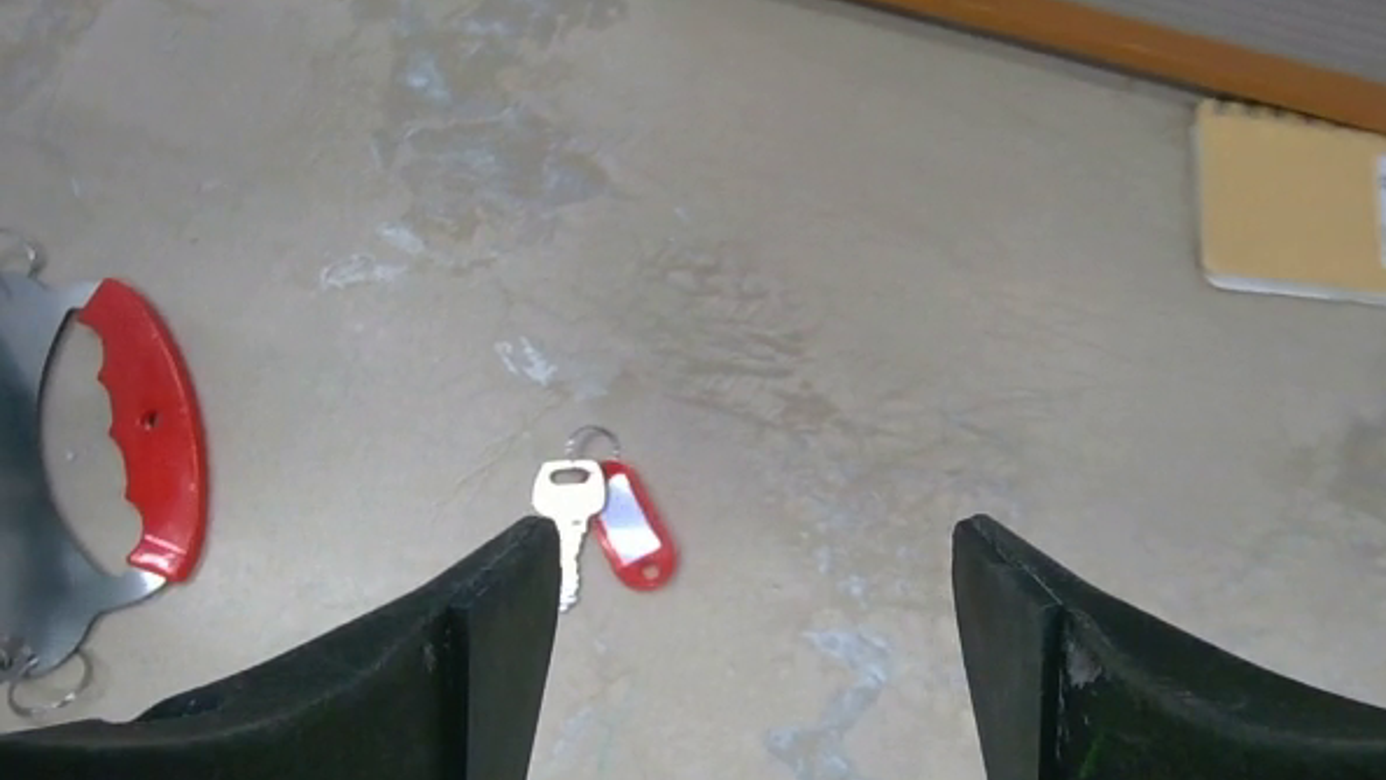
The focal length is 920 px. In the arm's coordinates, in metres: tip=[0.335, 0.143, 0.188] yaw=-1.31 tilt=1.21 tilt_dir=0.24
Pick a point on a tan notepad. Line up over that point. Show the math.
Tan notepad: pixel (1319, 211)
Where the gripper would land: (740, 644)
Gap right in the image ≈ 0.235 m
Gap up in the image ≈ 0.169 m
Image right, in the arm's axes = (cos(yaw), sin(yaw)) = (cos(-1.31), sin(-1.31)) = (0.258, -0.966)
Image up, in the arm's axes = (-sin(yaw), cos(yaw)) = (0.966, 0.258)
Move = gap right * image right + gap up * image up = 0.235 * (0.258, -0.966) + 0.169 * (0.966, 0.258) = (0.224, -0.183) m
Goal = tip + move = (0.335, 0.143) + (0.224, -0.183) = (0.559, -0.040) m
Distance to move = sqrt(0.224^2 + (-0.183)^2) = 0.289 m
Lined up before the move (within 0.02 m)? 0.289 >= 0.02, so no
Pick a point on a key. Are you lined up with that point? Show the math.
Key: pixel (568, 486)
Where the gripper would land: (740, 644)
Gap right in the image ≈ -0.062 m
Gap up in the image ≈ 0.055 m
Image right, in the arm's axes = (cos(yaw), sin(yaw)) = (cos(-1.31), sin(-1.31)) = (0.258, -0.966)
Image up, in the arm's axes = (-sin(yaw), cos(yaw)) = (0.966, 0.258)
Move = gap right * image right + gap up * image up = -0.062 * (0.258, -0.966) + 0.055 * (0.966, 0.258) = (0.037, 0.074) m
Goal = tip + move = (0.335, 0.143) + (0.037, 0.074) = (0.372, 0.217) m
Distance to move = sqrt(0.037^2 + 0.074^2) = 0.083 m
Lined up (within 0.02 m)? 0.083 >= 0.02, so no
